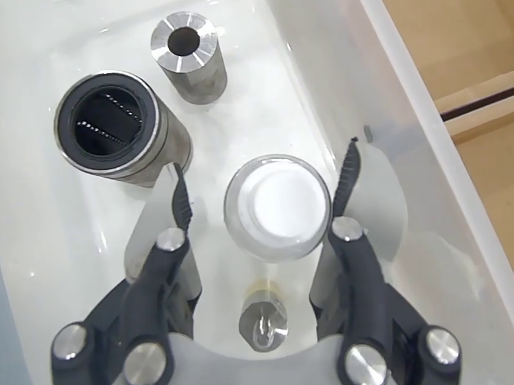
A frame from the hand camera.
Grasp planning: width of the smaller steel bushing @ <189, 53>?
36 mm.
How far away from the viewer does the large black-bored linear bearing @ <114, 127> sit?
172 mm.
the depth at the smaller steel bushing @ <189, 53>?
168 mm.
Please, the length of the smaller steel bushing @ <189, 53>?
57 mm.
